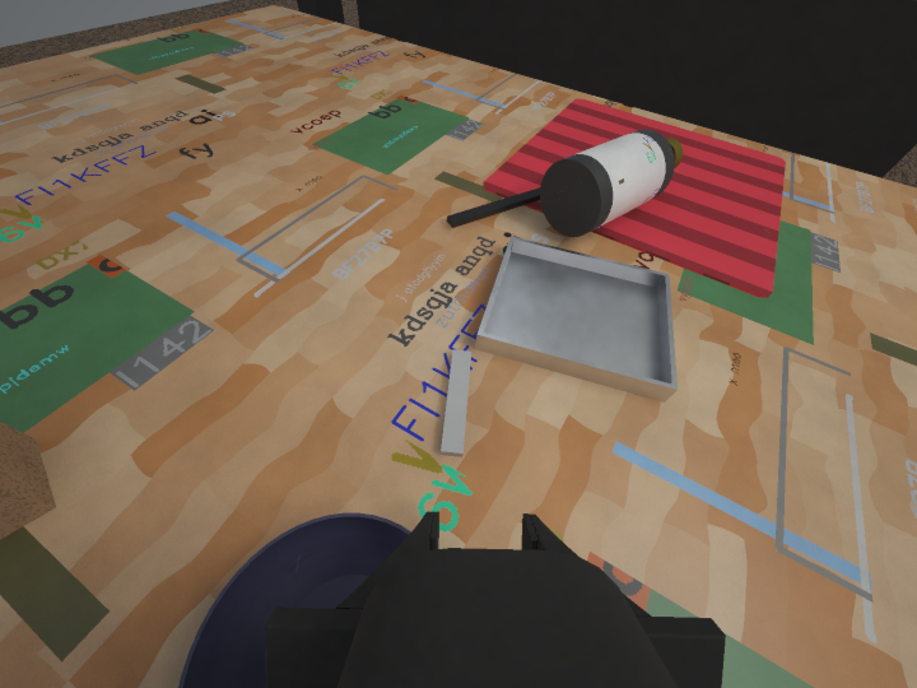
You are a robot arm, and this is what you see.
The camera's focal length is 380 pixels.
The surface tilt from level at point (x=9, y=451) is 90°.
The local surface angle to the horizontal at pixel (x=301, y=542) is 67°.
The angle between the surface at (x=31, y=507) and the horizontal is 90°.
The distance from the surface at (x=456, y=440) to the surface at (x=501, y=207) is 22.7 centimeters.
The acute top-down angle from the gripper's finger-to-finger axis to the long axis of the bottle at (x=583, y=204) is 39°.
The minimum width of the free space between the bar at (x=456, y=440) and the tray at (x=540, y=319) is 0.7 centimeters.
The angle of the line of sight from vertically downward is 37°.
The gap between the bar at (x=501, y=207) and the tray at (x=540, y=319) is 4.5 centimeters.
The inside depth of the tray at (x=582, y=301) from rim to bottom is 1.3 centimeters.
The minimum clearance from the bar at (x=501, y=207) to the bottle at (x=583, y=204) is 1.5 centimeters.
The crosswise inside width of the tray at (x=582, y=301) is 10.2 centimeters.
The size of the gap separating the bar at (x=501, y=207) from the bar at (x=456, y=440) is 13.3 centimeters.
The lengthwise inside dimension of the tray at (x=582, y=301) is 12.0 centimeters.
